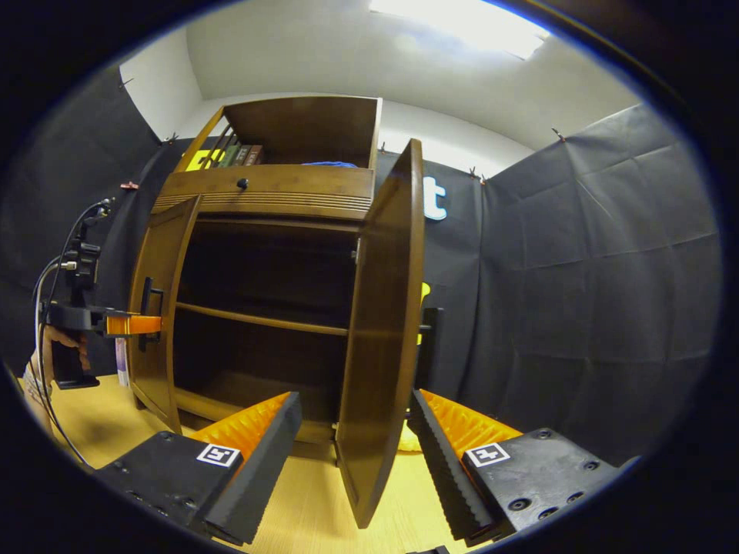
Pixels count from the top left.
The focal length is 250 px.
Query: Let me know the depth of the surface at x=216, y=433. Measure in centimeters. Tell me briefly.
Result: The camera is separated from the surface at x=216, y=433 by 7.6 cm.
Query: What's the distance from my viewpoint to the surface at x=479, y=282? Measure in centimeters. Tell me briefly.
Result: The surface at x=479, y=282 has a depth from the camera of 114.6 cm.
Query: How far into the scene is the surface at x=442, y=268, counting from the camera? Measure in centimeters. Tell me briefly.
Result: The estimated depth of the surface at x=442, y=268 from the camera is 113.3 cm.
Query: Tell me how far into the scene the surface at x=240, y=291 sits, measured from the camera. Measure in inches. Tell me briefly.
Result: The surface at x=240, y=291 has a depth from the camera of 30.7 in.
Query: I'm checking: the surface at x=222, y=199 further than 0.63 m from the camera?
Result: No
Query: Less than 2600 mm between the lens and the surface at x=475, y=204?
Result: Yes
